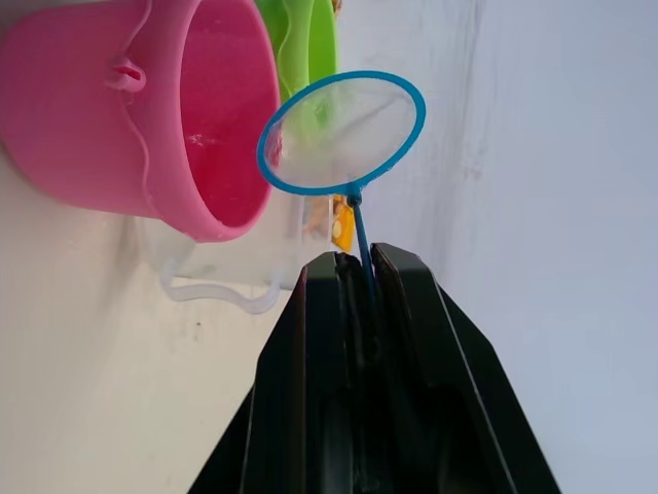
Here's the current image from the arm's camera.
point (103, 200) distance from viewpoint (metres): 0.160
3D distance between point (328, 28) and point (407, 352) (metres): 0.329
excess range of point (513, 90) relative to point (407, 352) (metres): 0.605
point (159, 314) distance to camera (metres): 0.267
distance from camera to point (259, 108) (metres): 0.206
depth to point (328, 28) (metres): 0.327
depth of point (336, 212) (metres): 0.375
